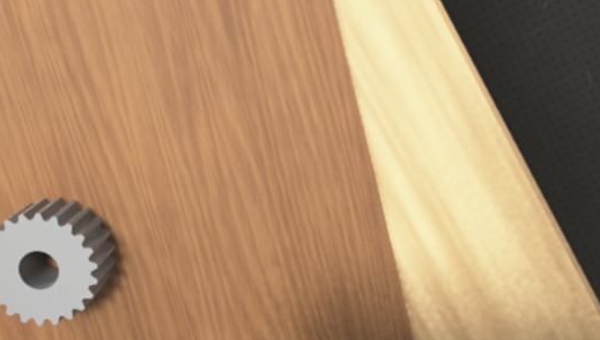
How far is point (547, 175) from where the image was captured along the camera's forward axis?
890mm

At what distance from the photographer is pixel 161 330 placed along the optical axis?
1.003 feet

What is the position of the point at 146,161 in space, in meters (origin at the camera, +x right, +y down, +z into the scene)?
(-0.051, -0.003, 0.292)

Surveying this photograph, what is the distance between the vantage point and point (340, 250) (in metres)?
0.294

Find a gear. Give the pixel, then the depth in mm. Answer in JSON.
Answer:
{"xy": [34, 274], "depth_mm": 291}

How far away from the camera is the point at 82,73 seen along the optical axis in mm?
287

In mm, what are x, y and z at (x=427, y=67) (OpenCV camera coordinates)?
(41, -33, 279)

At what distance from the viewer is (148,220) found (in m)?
0.297

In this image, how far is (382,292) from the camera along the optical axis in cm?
29.6

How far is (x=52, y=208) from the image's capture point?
287mm

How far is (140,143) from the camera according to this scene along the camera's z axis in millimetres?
291
